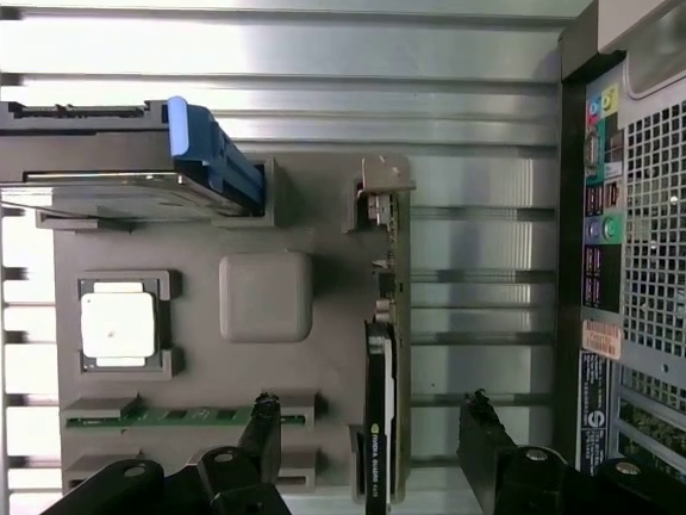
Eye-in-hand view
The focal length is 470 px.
How far is the gpu at (x=378, y=382) from me, looking through this camera? In cm, please. Leave out the unit.
21.4
Need depth of the computer case at (x=661, y=216) from the camera. In cm, please. Leave out the unit.
21.2
Find the real distance, not the image one, between the computer case at (x=661, y=216) and the gpu at (x=378, y=382). In cm, please. Leave out the unit.
15.1
Straight-line distance, the surface at (x=137, y=218) to the surface at (x=268, y=504)? In cm, please. Leave out the unit.
22.3
Of the surface at (x=268, y=504) and the surface at (x=527, y=377), which has the smaller depth?
surface at (x=268, y=504)
Length of the straight line joining the surface at (x=6, y=178) and the surface at (x=213, y=173)? In cm, please. Leave out the unit.
6.0
please estimate depth for the surface at (x=149, y=210)
In cm, please. Leave out the unit.
22.5
how far away is the surface at (x=149, y=210) from the surface at (x=563, y=298)
In cm, please. Leave out the unit.
23.7
